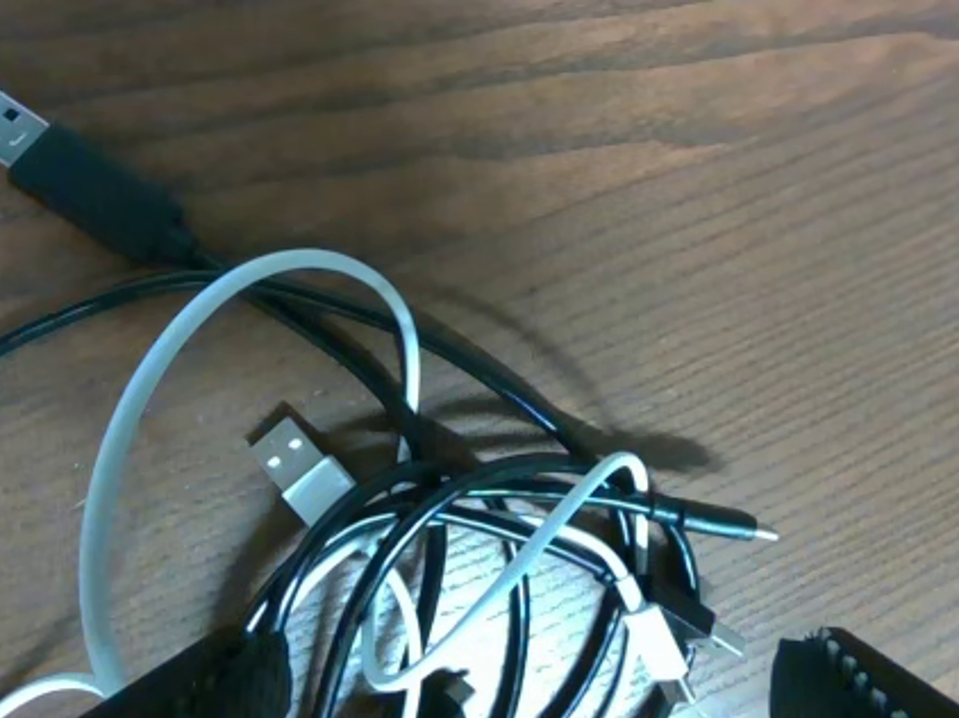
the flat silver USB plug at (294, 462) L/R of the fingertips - Left.
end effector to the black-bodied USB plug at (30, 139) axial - 77 mm.
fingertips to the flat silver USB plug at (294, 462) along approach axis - 71 mm.
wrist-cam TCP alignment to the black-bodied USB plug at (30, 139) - Left: 96 mm; up: 57 mm.
